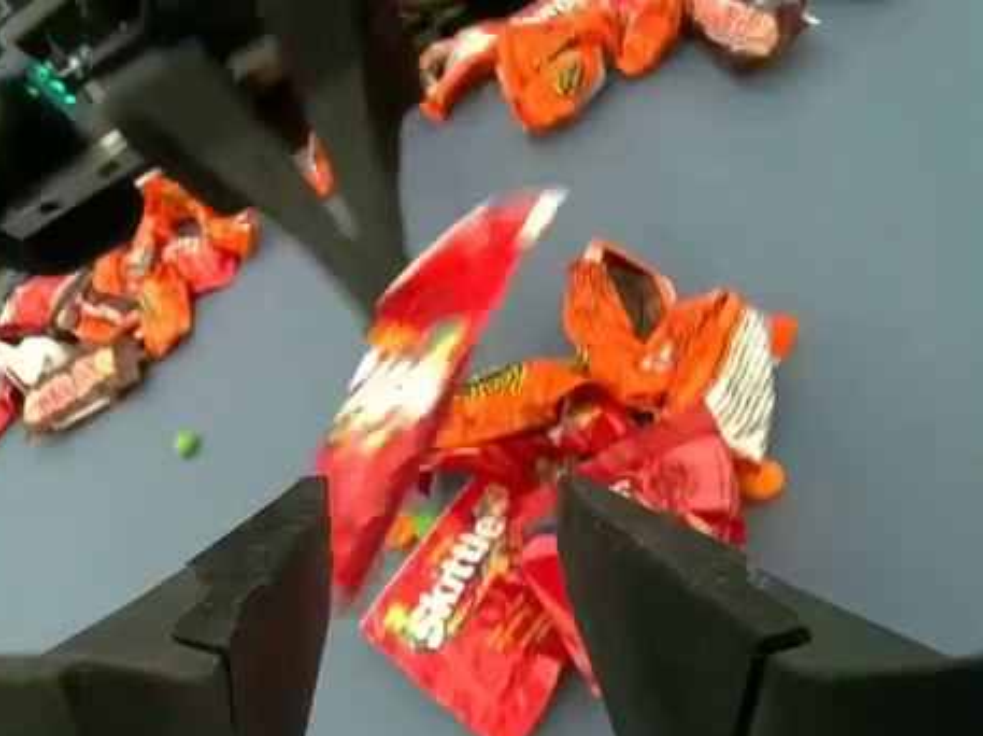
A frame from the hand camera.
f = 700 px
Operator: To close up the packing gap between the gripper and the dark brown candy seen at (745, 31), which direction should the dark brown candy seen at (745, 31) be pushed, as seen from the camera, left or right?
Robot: Left
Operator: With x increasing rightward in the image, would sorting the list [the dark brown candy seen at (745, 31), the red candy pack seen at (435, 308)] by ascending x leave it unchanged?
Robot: No
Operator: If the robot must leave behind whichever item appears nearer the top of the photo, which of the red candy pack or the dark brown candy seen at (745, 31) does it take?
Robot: The red candy pack
